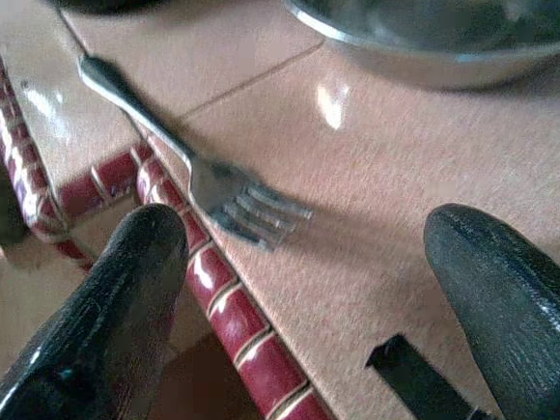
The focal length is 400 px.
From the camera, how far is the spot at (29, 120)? 195 mm.
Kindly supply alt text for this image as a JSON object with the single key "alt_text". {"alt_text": "A fork on a tiled counter with red trim, seen between two dark gripper fingers, with a metal bowl partly visible behind it."}
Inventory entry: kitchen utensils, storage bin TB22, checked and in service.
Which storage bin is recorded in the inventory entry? The recorded storage bin is TB22.
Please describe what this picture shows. A metal fork lies on a pinkish-tan tiled surface with dark red edging, with part of a shiny metal bowl behind it and two dark gripper fingers in the foreground.
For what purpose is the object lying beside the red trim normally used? Picking up and eating food
